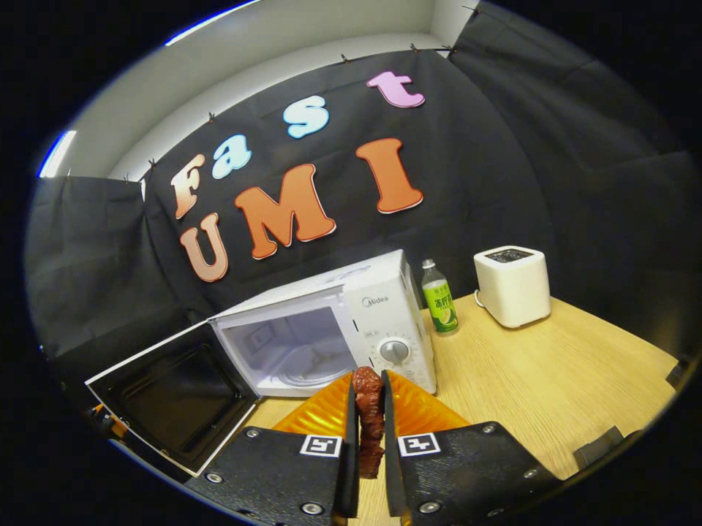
How far does the green bottle at (440, 298) lie from the point of view of this shot, in centimetres? Number only. 49.2
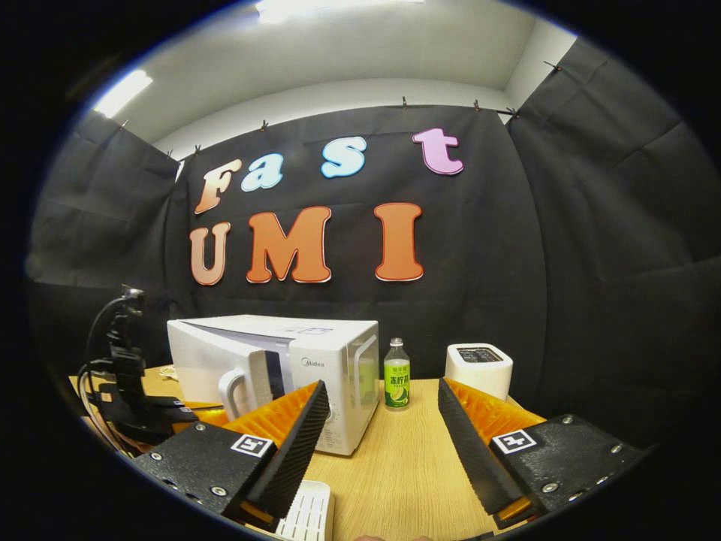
How far does the microwave at (318, 368) lie from the point of view of this shot, in centimetres? Number only. 29.1
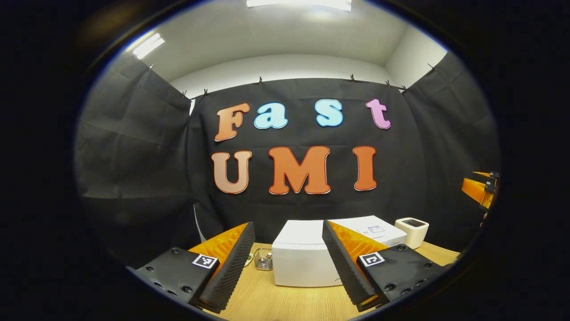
How far does the microwave oven at (303, 261) lie from the point of view of this shot, in centimetres? Number only. 30.5
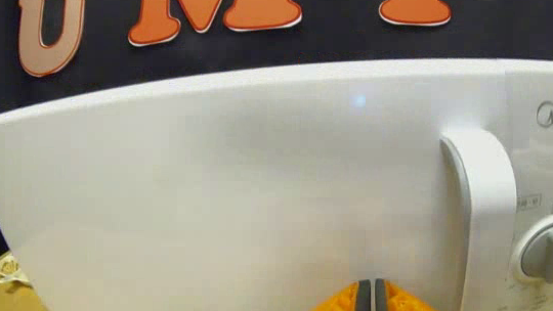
How far does point (278, 309) lie from the point of view of this shot, in centimetres? Number only. 15.8
